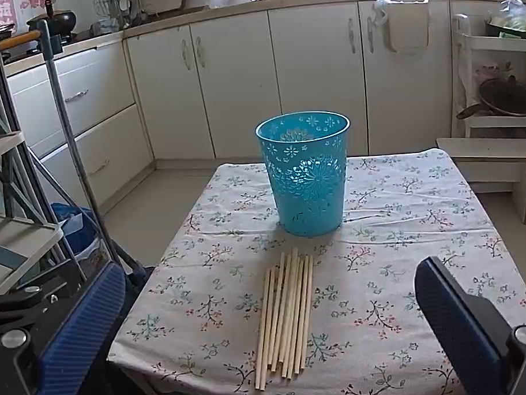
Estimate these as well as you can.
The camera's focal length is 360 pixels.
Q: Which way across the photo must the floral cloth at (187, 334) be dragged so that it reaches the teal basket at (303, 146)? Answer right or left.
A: Right
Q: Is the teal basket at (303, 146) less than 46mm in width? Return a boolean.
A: False
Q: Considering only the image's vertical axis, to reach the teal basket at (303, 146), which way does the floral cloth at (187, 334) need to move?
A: Up
